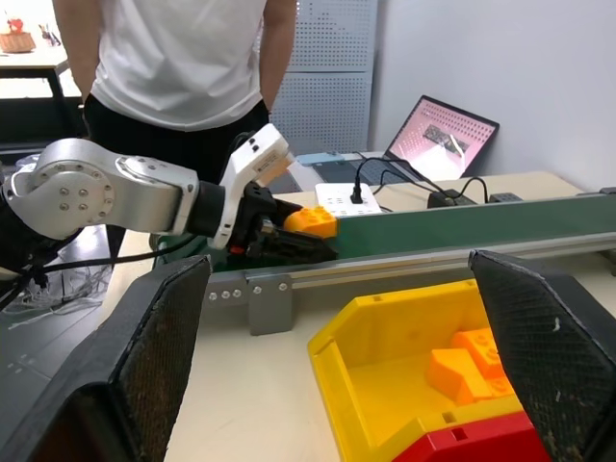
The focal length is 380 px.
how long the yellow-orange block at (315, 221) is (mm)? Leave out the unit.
47

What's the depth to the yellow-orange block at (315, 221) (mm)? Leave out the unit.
357

